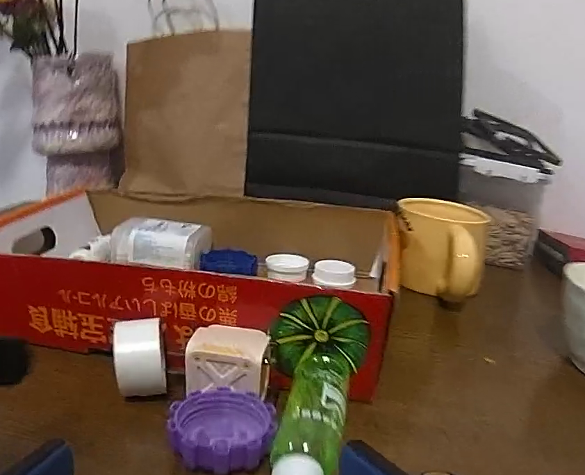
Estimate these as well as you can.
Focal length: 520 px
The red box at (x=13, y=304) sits 32.5 centimetres from the camera.
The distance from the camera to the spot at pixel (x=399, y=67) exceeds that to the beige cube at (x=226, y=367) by 29.3 centimetres.
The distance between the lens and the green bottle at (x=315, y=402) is 24.4 centimetres.
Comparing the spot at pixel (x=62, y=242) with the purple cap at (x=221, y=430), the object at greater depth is the spot at pixel (x=62, y=242).
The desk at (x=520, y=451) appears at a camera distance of 26.0 centimetres.
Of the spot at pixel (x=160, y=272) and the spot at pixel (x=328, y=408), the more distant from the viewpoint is the spot at pixel (x=160, y=272).
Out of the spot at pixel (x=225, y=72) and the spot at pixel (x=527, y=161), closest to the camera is the spot at pixel (x=527, y=161).
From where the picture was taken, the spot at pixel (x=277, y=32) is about 58.9 centimetres away.
